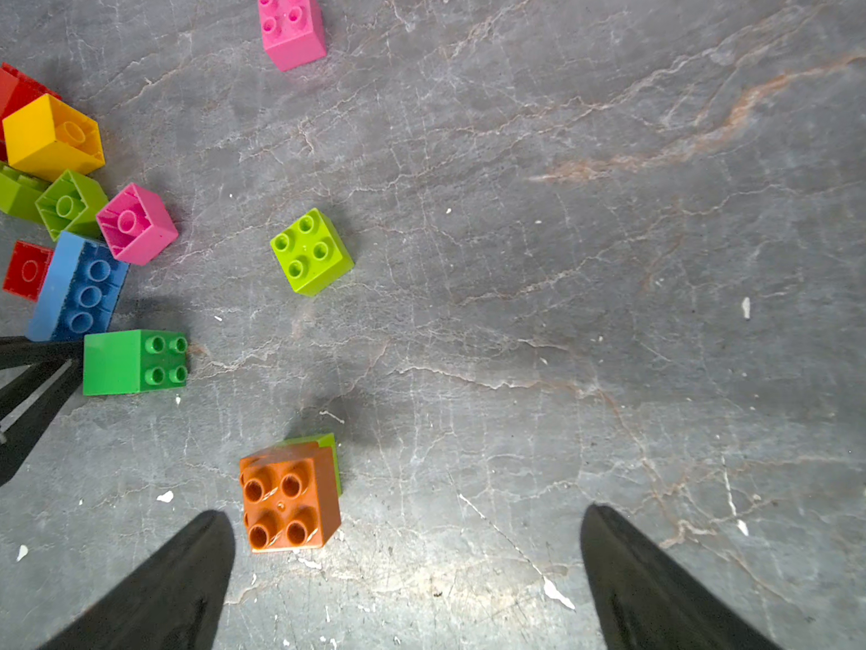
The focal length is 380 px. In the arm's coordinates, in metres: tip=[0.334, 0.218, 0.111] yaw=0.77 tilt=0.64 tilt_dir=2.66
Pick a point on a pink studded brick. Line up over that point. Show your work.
Pink studded brick: pixel (289, 26)
Where the gripper would land: (453, 448)
Offset right in the image ≈ -0.089 m
Offset up in the image ≈ 0.219 m
Image right, in the arm's axes = (cos(yaw), sin(yaw)) = (cos(0.77), sin(0.77)) = (0.718, 0.696)
Image up, in the arm's axes = (-sin(yaw), cos(yaw)) = (-0.696, 0.718)
Move = offset right · image right + offset up · image up = -0.089 · (0.718, 0.696) + 0.219 · (-0.696, 0.718) = (-0.216, 0.095) m
Target = tip + move = (0.334, 0.218) + (-0.216, 0.095) = (0.118, 0.313) m
Distance to move = √((-0.216)² + 0.095²) = 0.236 m
Lined up before the move (within 0.02 m)? 0.236 ≥ 0.02, so no
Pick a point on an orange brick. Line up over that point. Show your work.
Orange brick: pixel (287, 501)
Where the gripper would land: (453, 448)
Offset right in the image ≈ -0.059 m
Offset up in the image ≈ -0.011 m
Image right, in the arm's axes = (cos(yaw), sin(yaw)) = (cos(0.77), sin(0.77)) = (0.718, 0.696)
Image up, in the arm's axes = (-sin(yaw), cos(yaw)) = (-0.696, 0.718)
Move = offset right · image right + offset up · image up = -0.059 · (0.718, 0.696) + (-0.011) · (-0.696, 0.718) = (-0.035, -0.049) m
Target = tip + move = (0.334, 0.218) + (-0.035, -0.049) = (0.299, 0.169) m
Distance to move = √((-0.035)² + (-0.049)²) = 0.060 m
Lined up before the move (within 0.02 m)? 0.060 ≥ 0.02, so no
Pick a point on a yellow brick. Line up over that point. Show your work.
Yellow brick: pixel (51, 135)
Where the gripper would land: (453, 448)
Offset right in the image ≈ -0.241 m
Offset up in the image ≈ 0.168 m
Image right, in the arm's axes = (cos(yaw), sin(yaw)) = (cos(0.77), sin(0.77)) = (0.718, 0.696)
Image up, in the arm's axes = (-sin(yaw), cos(yaw)) = (-0.696, 0.718)
Move = offset right · image right + offset up · image up = -0.241 · (0.718, 0.696) + 0.168 · (-0.696, 0.718) = (-0.290, -0.047) m
Target = tip + move = (0.334, 0.218) + (-0.290, -0.047) = (0.044, 0.171) m
Distance to move = √((-0.290)² + (-0.047)²) = 0.294 m
Lined up before the move (within 0.02 m)? 0.294 ≥ 0.02, so no
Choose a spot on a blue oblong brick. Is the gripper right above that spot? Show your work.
Blue oblong brick: pixel (78, 287)
Where the gripper would land: (453, 448)
Offset right in the image ≈ -0.216 m
Offset up in the image ≈ 0.079 m
Image right, in the arm's axes = (cos(yaw), sin(yaw)) = (cos(0.77), sin(0.77)) = (0.718, 0.696)
Image up, in the arm's axes = (-sin(yaw), cos(yaw)) = (-0.696, 0.718)
Move = offset right · image right + offset up · image up = -0.216 · (0.718, 0.696) + 0.079 · (-0.696, 0.718) = (-0.210, -0.094) m
Target = tip + move = (0.334, 0.218) + (-0.210, -0.094) = (0.124, 0.124) m
Distance to move = √((-0.210)² + (-0.094)²) = 0.230 m
Lined up (within 0.02 m)? 0.230 ≥ 0.02, so no
